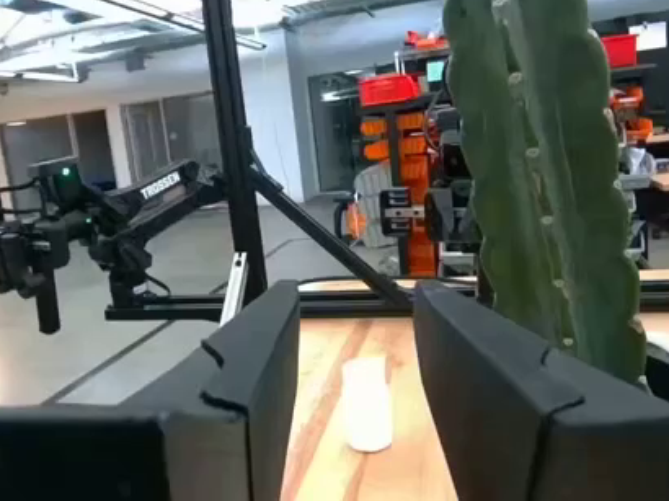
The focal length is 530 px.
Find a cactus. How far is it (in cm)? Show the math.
Pixel: (526, 66)
Edge pixels: (468, 161), (615, 139)
Apparent size = √((615 − 468)² + (161 − 139)²) = 149 px
Actual size ≈ 6.2 cm
Distance = focal length × actual size ÷ apparent size = 530 × 6.2 ÷ 149 = 22.1 cm
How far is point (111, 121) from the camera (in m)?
5.088
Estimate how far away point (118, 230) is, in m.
0.844
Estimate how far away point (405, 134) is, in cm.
253.7
